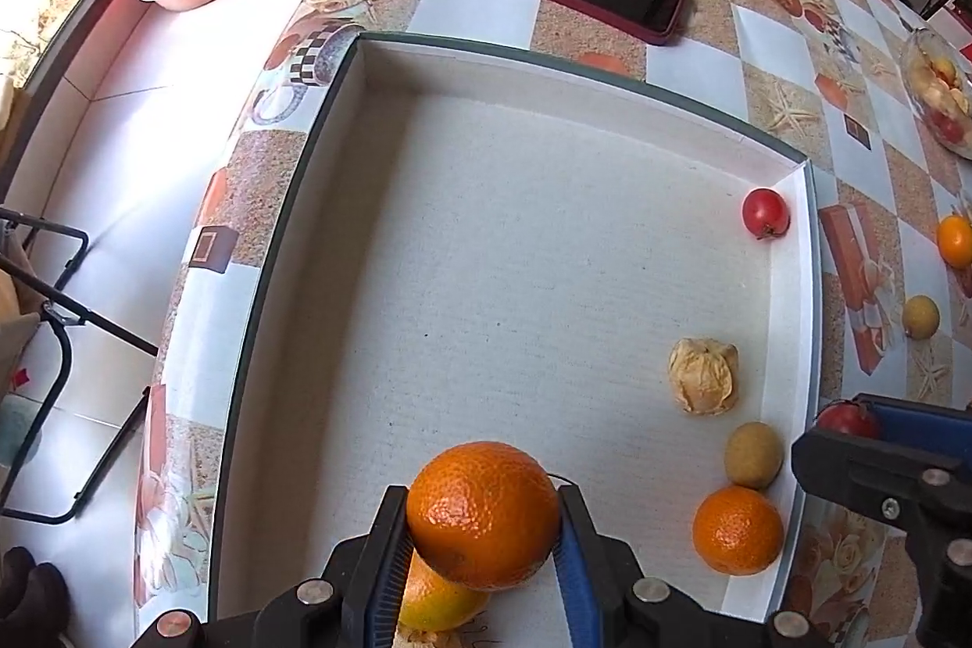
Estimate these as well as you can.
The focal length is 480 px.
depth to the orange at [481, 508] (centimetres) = 9.8
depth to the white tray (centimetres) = 18.5
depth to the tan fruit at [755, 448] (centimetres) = 16.4
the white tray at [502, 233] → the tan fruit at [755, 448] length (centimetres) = 13.1
